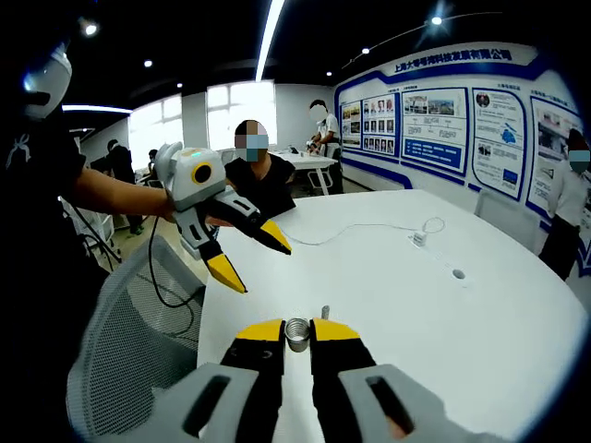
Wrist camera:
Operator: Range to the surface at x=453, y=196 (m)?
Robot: 1.77 m
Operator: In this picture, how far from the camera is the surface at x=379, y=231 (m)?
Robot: 0.59 m
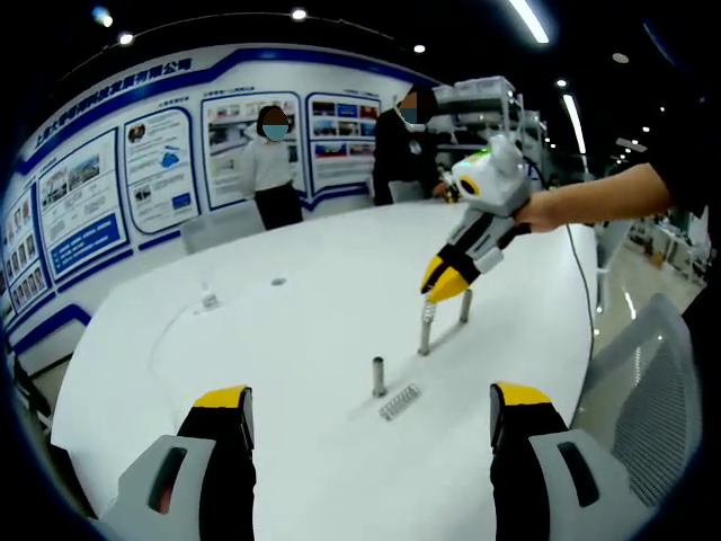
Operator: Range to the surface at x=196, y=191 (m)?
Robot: 1.56 m
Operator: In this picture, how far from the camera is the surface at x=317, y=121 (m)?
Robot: 1.99 m
